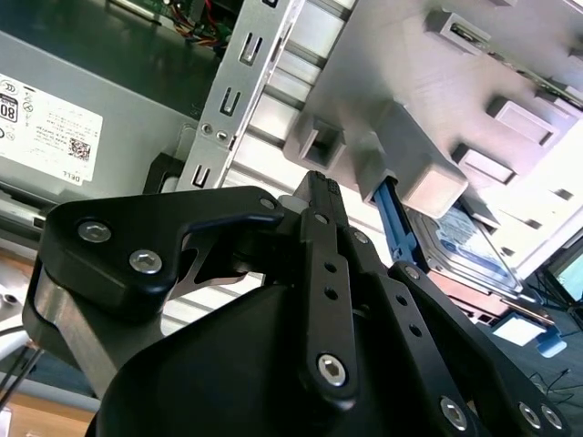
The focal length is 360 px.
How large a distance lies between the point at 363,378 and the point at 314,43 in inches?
10.92

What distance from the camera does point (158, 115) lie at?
0.542 feet

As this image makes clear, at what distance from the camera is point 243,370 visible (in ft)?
0.212

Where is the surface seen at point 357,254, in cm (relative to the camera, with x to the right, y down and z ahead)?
(2.1, 1.2, 11.3)

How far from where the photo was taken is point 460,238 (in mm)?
267

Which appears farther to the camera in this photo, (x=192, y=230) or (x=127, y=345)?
(x=192, y=230)

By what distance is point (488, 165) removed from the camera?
32.6 centimetres

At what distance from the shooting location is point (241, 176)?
356 mm

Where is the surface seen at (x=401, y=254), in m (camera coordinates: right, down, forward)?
(0.072, 0.025, 0.235)

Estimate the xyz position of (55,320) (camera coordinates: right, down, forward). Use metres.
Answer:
(-0.051, 0.023, 0.077)

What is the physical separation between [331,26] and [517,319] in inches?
9.77

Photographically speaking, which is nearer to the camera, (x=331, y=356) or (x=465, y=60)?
(x=331, y=356)

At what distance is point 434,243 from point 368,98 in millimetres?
141

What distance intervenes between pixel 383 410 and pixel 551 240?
0.412 meters

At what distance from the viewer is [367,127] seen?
32.0 centimetres

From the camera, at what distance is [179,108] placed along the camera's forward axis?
16.8cm

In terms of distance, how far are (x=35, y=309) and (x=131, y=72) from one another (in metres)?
0.135

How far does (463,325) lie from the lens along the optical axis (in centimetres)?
9.9

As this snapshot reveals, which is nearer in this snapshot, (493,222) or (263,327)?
(263,327)

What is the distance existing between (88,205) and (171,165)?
0.303ft

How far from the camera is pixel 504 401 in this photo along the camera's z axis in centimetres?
7.8

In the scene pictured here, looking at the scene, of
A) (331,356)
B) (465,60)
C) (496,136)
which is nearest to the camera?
(331,356)

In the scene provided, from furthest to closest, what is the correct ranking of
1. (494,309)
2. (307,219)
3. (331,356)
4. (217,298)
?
(217,298) → (494,309) → (307,219) → (331,356)
